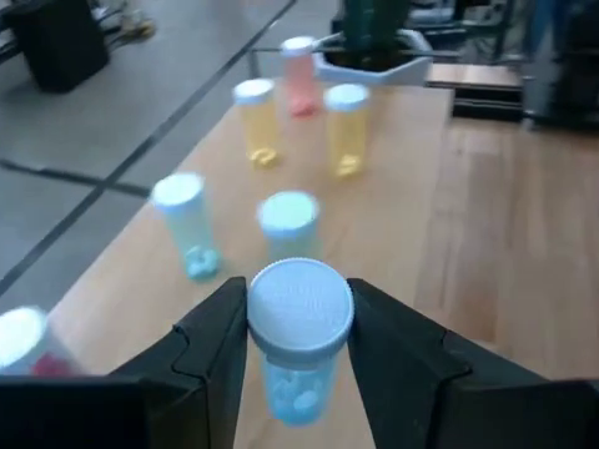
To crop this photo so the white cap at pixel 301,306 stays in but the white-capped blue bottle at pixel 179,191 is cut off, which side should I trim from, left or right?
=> left
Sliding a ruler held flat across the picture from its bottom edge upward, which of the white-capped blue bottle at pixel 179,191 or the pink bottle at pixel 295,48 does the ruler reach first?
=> the white-capped blue bottle
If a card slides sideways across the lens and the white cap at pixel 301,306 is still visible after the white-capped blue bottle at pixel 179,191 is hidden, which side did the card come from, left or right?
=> left
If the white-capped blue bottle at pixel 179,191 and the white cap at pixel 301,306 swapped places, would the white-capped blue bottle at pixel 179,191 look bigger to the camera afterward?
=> yes
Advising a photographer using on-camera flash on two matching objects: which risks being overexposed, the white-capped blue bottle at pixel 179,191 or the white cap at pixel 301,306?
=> the white cap
